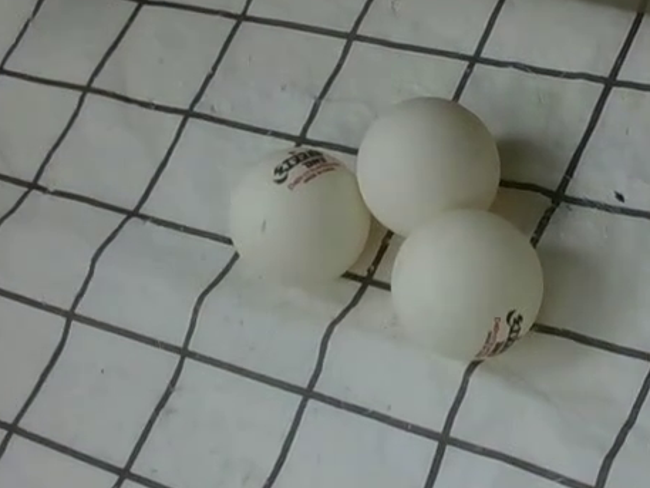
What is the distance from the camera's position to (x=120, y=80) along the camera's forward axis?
1.550 feet

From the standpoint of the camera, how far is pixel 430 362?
1.169 ft

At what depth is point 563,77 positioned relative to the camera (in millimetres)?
383

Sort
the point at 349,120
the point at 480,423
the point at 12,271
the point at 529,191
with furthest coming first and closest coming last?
the point at 12,271
the point at 349,120
the point at 529,191
the point at 480,423

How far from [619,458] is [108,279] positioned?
0.611ft

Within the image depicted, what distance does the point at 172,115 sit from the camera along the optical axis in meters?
0.451

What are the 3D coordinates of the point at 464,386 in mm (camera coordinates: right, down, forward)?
(37, 39, 347)

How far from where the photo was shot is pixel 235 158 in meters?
0.428

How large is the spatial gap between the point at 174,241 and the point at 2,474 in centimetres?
8.9

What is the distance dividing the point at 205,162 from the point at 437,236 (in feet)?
0.408

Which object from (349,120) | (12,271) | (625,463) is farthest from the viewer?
(12,271)

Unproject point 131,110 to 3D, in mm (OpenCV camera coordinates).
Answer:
(-65, -45, 462)

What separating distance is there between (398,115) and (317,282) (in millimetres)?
53

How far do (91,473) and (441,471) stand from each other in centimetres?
11.4

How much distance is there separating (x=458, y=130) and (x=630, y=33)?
6.8cm

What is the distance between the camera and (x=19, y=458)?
41.1 centimetres

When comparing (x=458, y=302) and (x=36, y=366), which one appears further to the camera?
(x=36, y=366)

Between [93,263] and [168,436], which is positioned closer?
[168,436]

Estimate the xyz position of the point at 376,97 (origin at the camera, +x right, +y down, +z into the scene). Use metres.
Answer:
(0.016, -0.046, 0.414)

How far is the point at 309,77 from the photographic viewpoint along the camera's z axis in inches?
16.98

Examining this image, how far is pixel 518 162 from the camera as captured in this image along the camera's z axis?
375mm

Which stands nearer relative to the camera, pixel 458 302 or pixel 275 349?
pixel 458 302

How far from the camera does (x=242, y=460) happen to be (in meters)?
0.371
